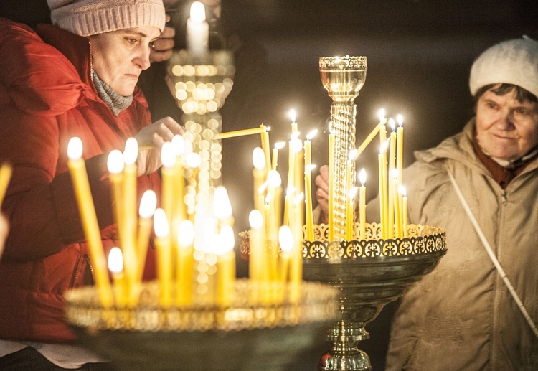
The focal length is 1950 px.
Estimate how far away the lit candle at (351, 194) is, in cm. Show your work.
Opposite edges: (351, 150), (348, 240)
Actual size ≈ 16.5 cm
Apparent size = √((351 − 348)² + (240 − 150)²) = 90 px
Depth = focal length × actual size ÷ apparent size = 1950 × 16.5 ÷ 90 = 357.5 cm
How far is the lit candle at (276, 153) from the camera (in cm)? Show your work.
Opposite edges: (282, 141), (272, 169)
Actual size ≈ 5.5 cm
Apparent size = √((282 − 272)² + (169 − 141)²) = 30 px
Depth = focal length × actual size ÷ apparent size = 1950 × 5.5 ÷ 30 = 357.5 cm
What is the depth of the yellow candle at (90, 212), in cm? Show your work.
Opposite edges: (71, 137), (107, 307)
Actual size ≈ 27.7 cm
Apparent size = √((107 − 71)² + (307 − 137)²) = 174 px
Depth = focal length × actual size ÷ apparent size = 1950 × 27.7 ÷ 174 = 310.4 cm
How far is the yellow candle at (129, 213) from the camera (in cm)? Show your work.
Opposite edges: (130, 138), (129, 289)
Actual size ≈ 24.0 cm
Apparent size = √((130 − 129)² + (289 − 138)²) = 151 px
Depth = focal length × actual size ÷ apparent size = 1950 × 24.0 ÷ 151 = 309.9 cm
